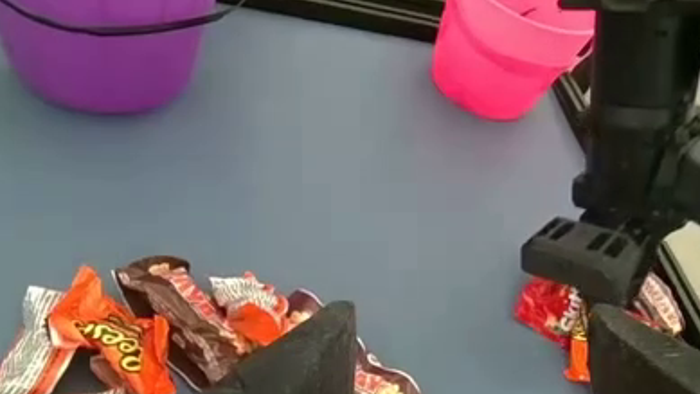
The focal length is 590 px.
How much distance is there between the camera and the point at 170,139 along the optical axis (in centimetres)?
41.7

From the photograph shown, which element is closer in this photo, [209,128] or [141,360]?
[141,360]

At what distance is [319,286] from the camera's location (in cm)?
36.8

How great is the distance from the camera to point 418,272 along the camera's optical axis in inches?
15.63

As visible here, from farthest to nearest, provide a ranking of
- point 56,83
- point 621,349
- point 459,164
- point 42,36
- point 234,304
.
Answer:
point 459,164, point 56,83, point 42,36, point 234,304, point 621,349

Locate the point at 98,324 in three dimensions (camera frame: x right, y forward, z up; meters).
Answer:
(-0.116, 0.283, -0.060)

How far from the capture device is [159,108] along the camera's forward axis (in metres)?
0.43

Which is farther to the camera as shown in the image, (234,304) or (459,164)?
(459,164)

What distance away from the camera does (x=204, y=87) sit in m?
0.46

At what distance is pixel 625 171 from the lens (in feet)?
1.03

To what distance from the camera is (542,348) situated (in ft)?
1.25

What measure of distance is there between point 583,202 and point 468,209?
0.400 ft

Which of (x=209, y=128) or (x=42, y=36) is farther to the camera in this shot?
(x=209, y=128)

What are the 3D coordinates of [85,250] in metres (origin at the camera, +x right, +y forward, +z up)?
(-0.146, 0.344, -0.031)

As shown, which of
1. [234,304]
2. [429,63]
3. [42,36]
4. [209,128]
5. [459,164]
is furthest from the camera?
[429,63]

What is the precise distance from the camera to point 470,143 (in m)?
0.51

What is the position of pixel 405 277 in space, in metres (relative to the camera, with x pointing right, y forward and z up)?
(0.039, 0.391, -0.055)

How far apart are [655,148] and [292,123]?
0.27m

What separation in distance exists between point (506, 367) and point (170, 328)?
0.671 ft

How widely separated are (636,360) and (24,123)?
15.93 inches

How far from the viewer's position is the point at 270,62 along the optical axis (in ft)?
1.66

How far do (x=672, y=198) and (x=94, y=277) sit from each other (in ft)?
1.01

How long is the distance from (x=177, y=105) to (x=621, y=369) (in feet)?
1.33
